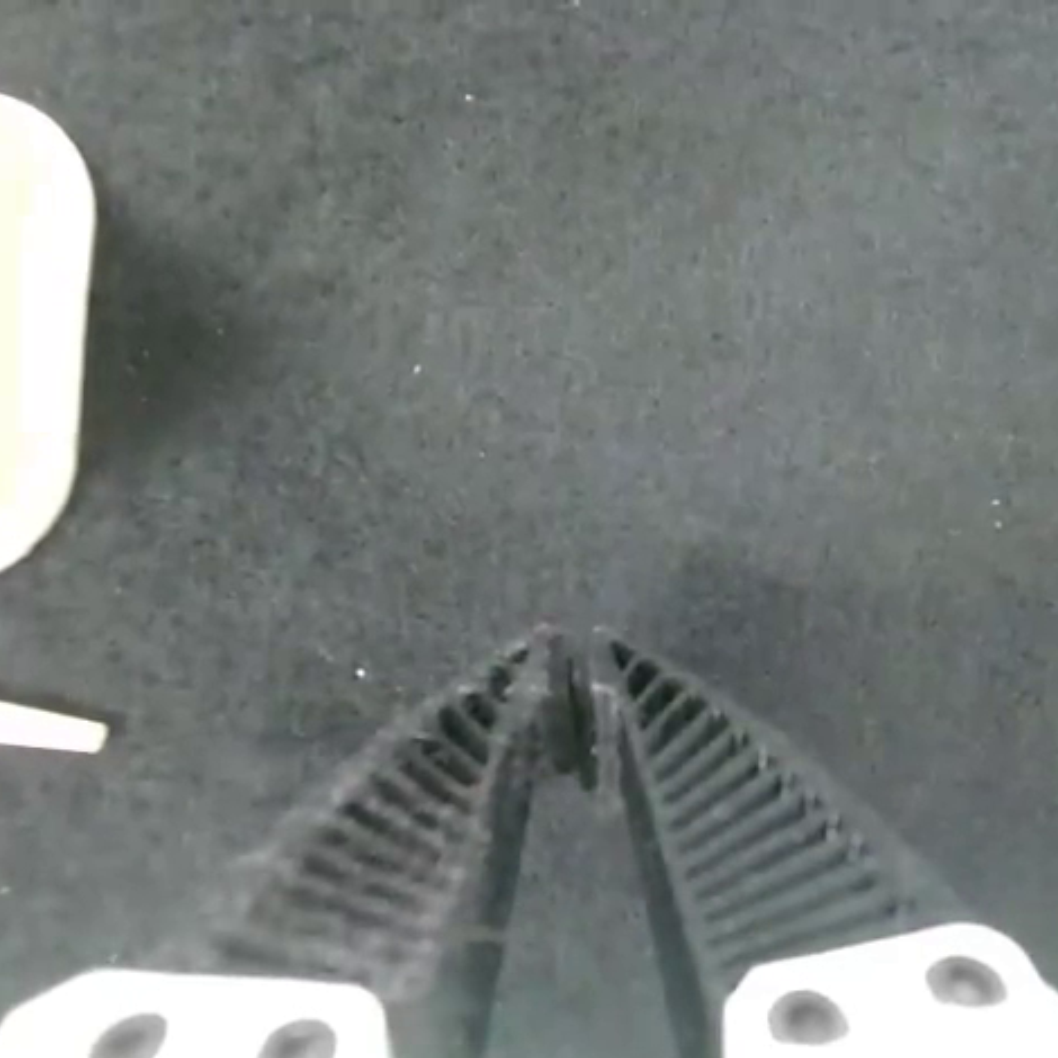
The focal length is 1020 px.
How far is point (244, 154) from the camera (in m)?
0.15
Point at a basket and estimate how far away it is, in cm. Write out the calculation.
Pixel: (1, 338)
Opposite edges: (20, 102), (20, 559)
Apparent size = 559 - 102 = 457 px
Real size: about 6.6 cm
Distance from the camera = focal length * real size / apparent size = 1020 * 6.6 / 457 = 14.7 cm
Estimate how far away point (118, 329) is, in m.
0.15
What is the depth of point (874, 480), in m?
0.15
